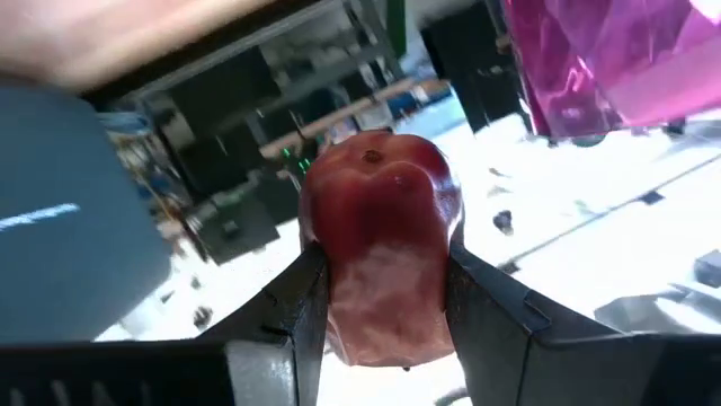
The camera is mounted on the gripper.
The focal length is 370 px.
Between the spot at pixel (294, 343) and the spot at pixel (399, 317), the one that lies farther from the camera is the spot at pixel (399, 317).
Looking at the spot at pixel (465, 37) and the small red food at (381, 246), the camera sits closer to the small red food at (381, 246).
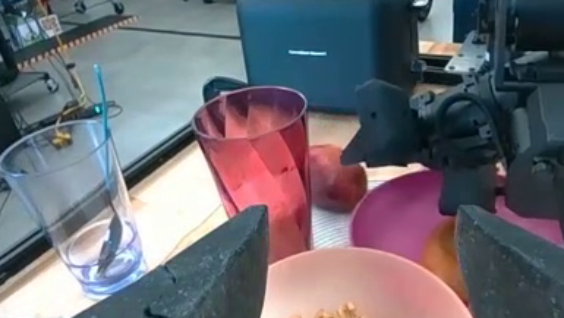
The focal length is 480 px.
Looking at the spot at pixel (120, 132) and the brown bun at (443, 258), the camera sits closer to the brown bun at (443, 258).
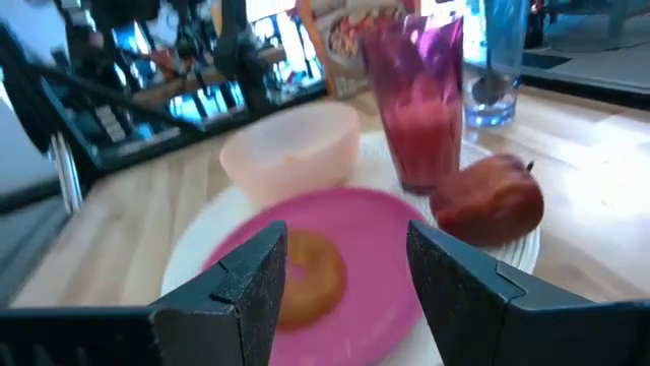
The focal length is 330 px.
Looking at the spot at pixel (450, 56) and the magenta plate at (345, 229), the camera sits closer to the spot at pixel (450, 56).
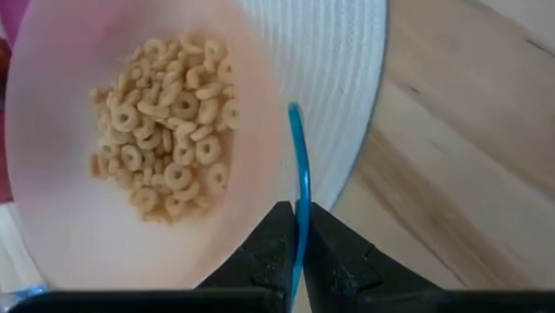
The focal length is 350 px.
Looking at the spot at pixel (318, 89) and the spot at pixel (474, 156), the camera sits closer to the spot at pixel (474, 156).
